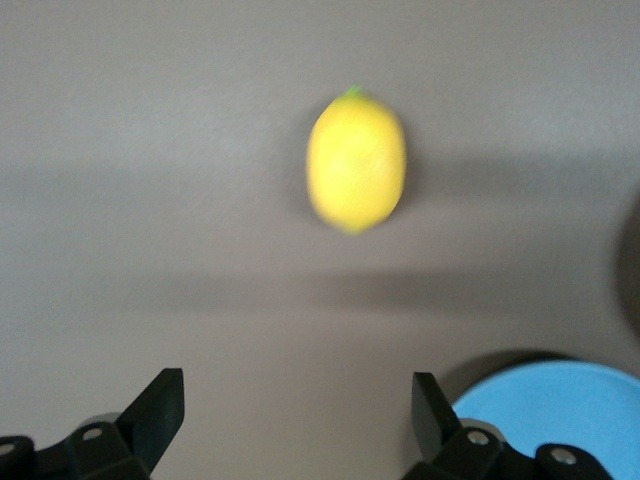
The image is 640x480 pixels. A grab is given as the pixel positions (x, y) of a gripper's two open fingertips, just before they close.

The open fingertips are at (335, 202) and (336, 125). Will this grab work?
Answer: No

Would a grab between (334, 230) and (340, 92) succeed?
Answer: Yes

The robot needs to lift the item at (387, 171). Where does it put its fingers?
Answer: [[296, 167], [418, 165]]

